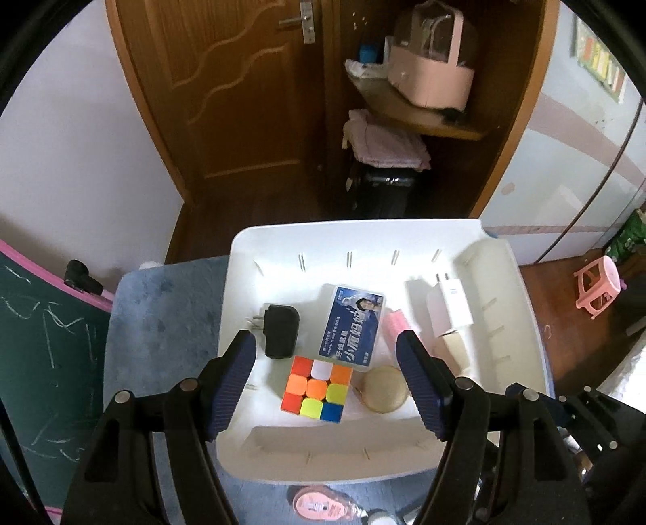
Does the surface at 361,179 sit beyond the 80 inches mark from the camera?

Nope

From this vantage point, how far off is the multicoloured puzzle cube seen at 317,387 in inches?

7.7

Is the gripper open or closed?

The gripper is open, with its two jaws apart.

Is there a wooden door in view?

Yes, at the top.

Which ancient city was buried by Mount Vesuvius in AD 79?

Pompeii.

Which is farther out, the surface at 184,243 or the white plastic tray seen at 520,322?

surface at 184,243

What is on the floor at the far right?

A small pink stool.

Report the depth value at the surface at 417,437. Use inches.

8.1

